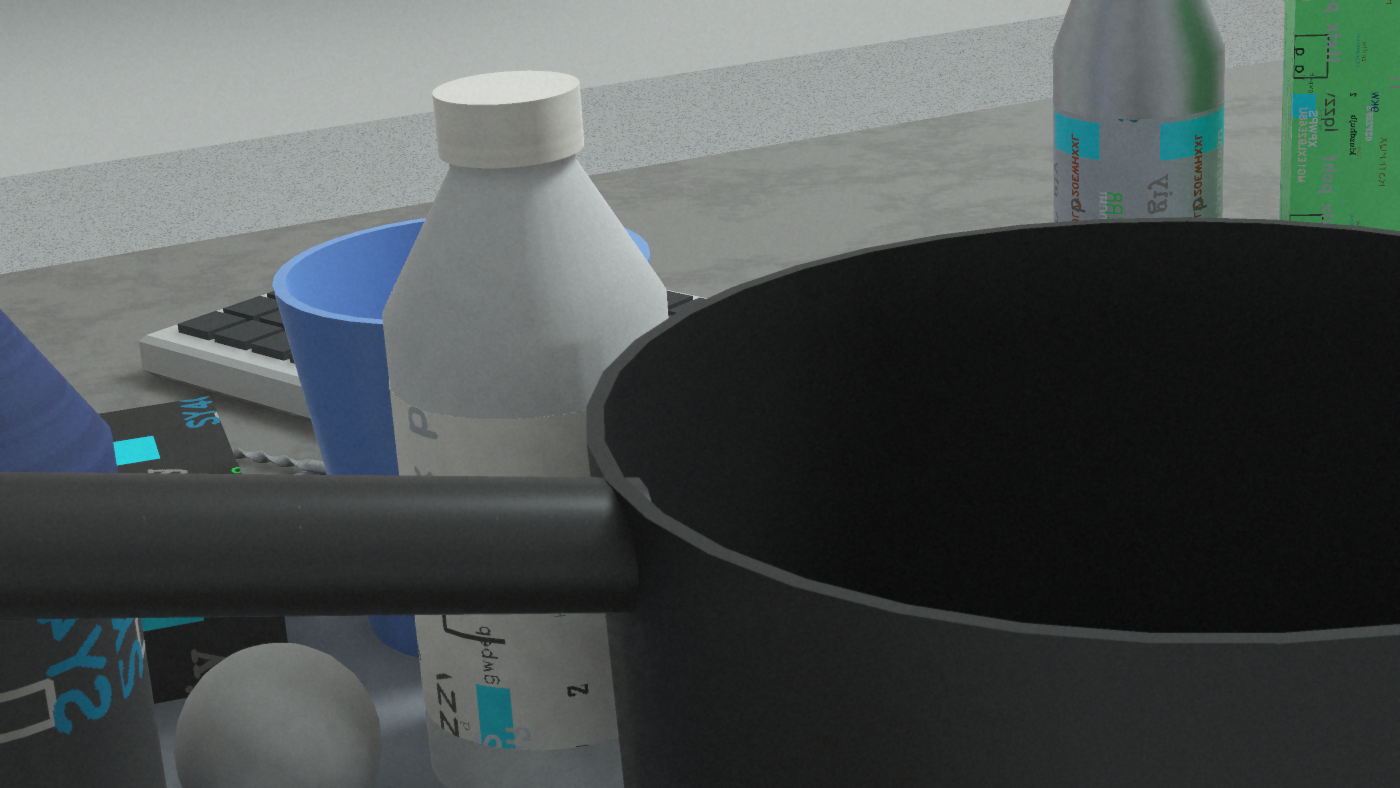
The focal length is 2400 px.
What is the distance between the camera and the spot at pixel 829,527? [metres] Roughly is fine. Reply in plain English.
Along the camera's viewing axis, the spot at pixel 829,527 is 0.50 m out.

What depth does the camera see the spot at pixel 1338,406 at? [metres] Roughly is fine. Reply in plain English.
The spot at pixel 1338,406 appears at a camera distance of 0.50 m.

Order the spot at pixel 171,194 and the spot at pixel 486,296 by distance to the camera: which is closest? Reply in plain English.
Between the spot at pixel 171,194 and the spot at pixel 486,296, the lens is nearest to the spot at pixel 486,296.

